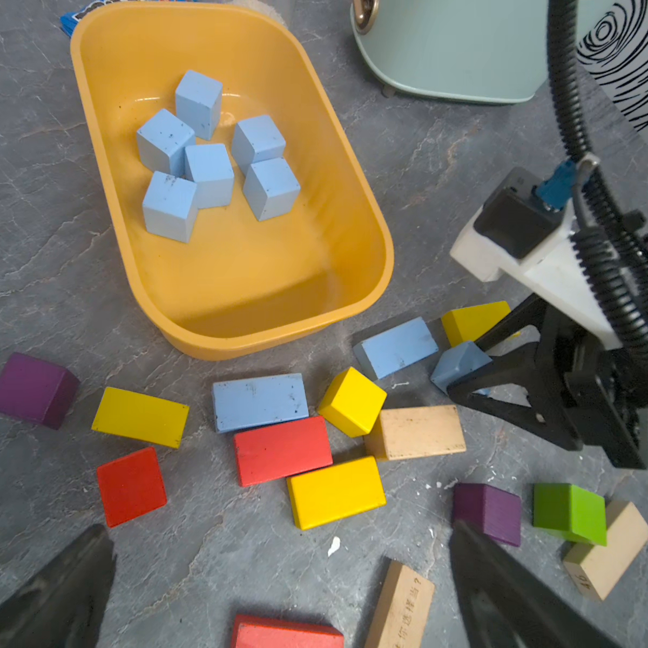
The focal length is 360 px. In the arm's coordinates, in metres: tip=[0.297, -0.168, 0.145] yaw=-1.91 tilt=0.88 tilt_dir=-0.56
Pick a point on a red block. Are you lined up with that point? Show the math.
Red block: pixel (281, 451)
Going straight down, the gripper lands at: (221, 502)
Gap right in the picture ≈ 0.034 m
Gap up in the picture ≈ 0.028 m
Picture right, in the arm's axes = (cos(yaw), sin(yaw)) = (cos(-1.91), sin(-1.91)) = (-0.333, -0.943)
Picture up, in the arm's axes = (-sin(yaw), cos(yaw)) = (0.943, -0.333)
Move = gap right × picture right + gap up × picture up = 0.034 × (-0.333, -0.943) + 0.028 × (0.943, -0.333) = (0.015, -0.041) m
Goal = tip + move = (0.297, -0.168) + (0.015, -0.041) = (0.312, -0.209) m
Distance to move = √(0.015² + (-0.041)²) = 0.044 m
Lined up (within 0.02 m)? 0.044 ≥ 0.02, so no
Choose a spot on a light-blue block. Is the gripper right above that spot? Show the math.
Light-blue block: pixel (256, 401)
Going straight down, the gripper lands at: (221, 502)
Gap right in the picture ≈ 0.017 m
Gap up in the picture ≈ 0.056 m
Picture right, in the arm's axes = (cos(yaw), sin(yaw)) = (cos(-1.91), sin(-1.91)) = (-0.333, -0.943)
Picture up, in the arm's axes = (-sin(yaw), cos(yaw)) = (0.943, -0.333)
Move = gap right × picture right + gap up × picture up = 0.017 × (-0.333, -0.943) + 0.056 × (0.943, -0.333) = (0.047, -0.035) m
Goal = tip + move = (0.297, -0.168) + (0.047, -0.035) = (0.344, -0.203) m
Distance to move = √(0.047² + (-0.035)²) = 0.059 m
Lined up (within 0.02 m)? 0.059 ≥ 0.02, so no
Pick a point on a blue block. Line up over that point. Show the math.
Blue block: pixel (198, 93)
Going straight down, the gripper lands at: (221, 502)
Gap right in the picture ≈ -0.038 m
Gap up in the picture ≈ 0.273 m
Picture right, in the arm's axes = (cos(yaw), sin(yaw)) = (cos(-1.91), sin(-1.91)) = (-0.333, -0.943)
Picture up, in the arm's axes = (-sin(yaw), cos(yaw)) = (0.943, -0.333)
Move = gap right × picture right + gap up × picture up = -0.038 × (-0.333, -0.943) + 0.273 × (0.943, -0.333) = (0.270, -0.055) m
Goal = tip + move = (0.297, -0.168) + (0.270, -0.055) = (0.567, -0.223) m
Distance to move = √(0.270² + (-0.055)²) = 0.276 m
Lined up already (within 0.02 m)? 0.276 ≥ 0.02, so no
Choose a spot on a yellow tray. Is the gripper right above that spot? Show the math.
Yellow tray: pixel (245, 289)
Going straight down, the gripper lands at: (221, 502)
Gap right in the picture ≈ 0.009 m
Gap up in the picture ≈ 0.136 m
Picture right, in the arm's axes = (cos(yaw), sin(yaw)) = (cos(-1.91), sin(-1.91)) = (-0.333, -0.943)
Picture up, in the arm's axes = (-sin(yaw), cos(yaw)) = (0.943, -0.333)
Move = gap right × picture right + gap up × picture up = 0.009 × (-0.333, -0.943) + 0.136 × (0.943, -0.333) = (0.125, -0.054) m
Goal = tip + move = (0.297, -0.168) + (0.125, -0.054) = (0.422, -0.222) m
Distance to move = √(0.125² + (-0.054)²) = 0.136 m
Lined up (within 0.02 m)? 0.136 ≥ 0.02, so no
